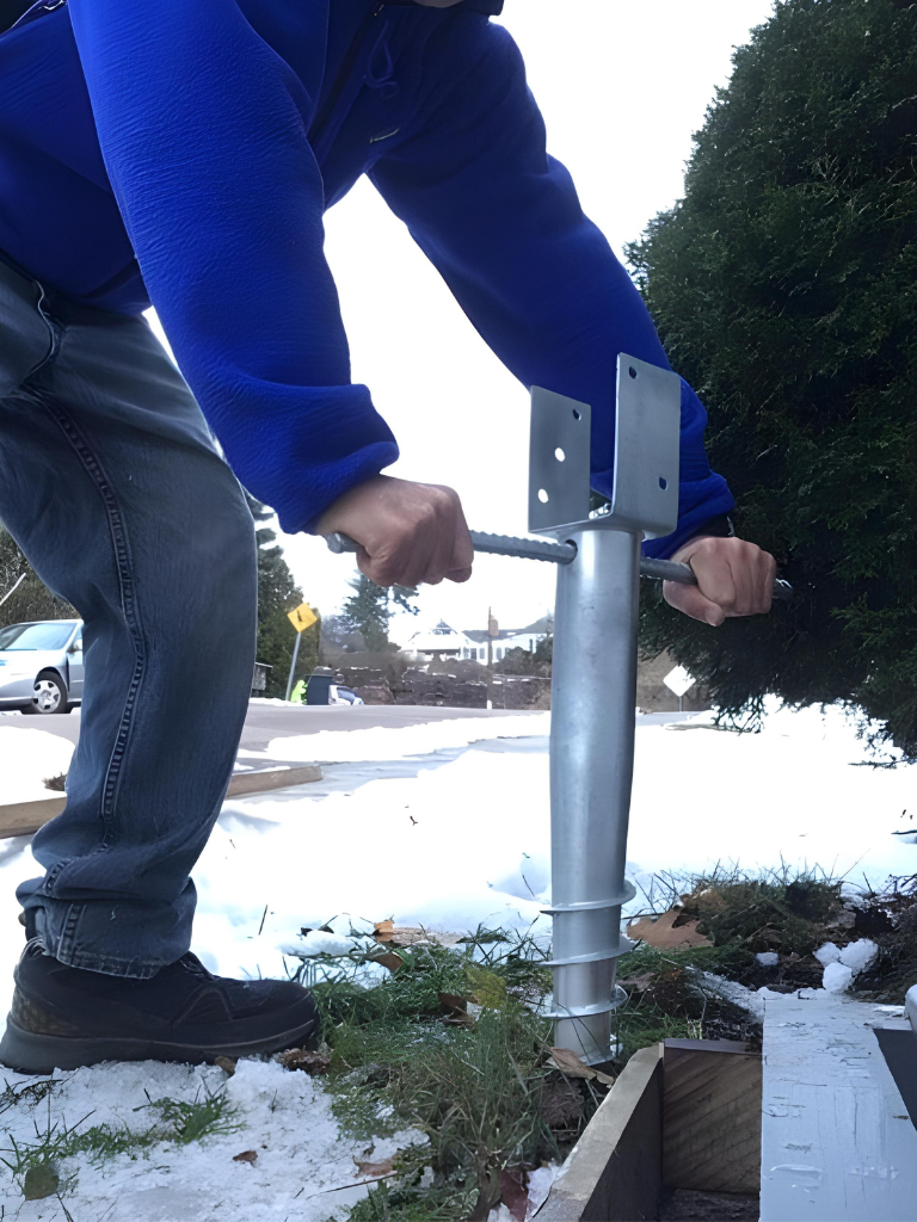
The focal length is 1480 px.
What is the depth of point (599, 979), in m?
1.230
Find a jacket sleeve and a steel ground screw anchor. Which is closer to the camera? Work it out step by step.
Jacket sleeve: at (531, 253), depth ≈ 146.7 cm
Steel ground screw anchor: at (597, 667), depth ≈ 121.7 cm
Depths: 121.7 < 146.7
Answer: steel ground screw anchor
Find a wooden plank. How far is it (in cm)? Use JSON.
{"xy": [712, 1116], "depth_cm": 117.5}
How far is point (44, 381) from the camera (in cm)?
138.7
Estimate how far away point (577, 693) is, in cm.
121.8
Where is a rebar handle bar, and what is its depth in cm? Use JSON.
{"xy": [564, 556], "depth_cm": 123.2}
